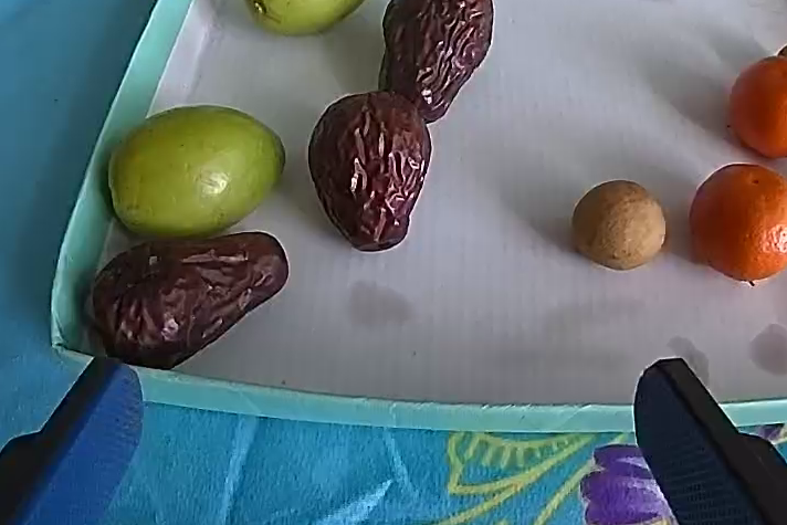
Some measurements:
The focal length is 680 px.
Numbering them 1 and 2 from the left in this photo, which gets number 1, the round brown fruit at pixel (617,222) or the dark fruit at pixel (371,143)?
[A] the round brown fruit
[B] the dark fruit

B

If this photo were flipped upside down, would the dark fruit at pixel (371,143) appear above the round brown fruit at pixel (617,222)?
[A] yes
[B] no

B

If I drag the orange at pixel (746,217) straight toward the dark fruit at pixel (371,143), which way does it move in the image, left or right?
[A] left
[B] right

A

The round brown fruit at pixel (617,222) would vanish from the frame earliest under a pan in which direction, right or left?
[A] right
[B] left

B

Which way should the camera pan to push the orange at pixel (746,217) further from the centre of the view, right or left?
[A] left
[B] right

A

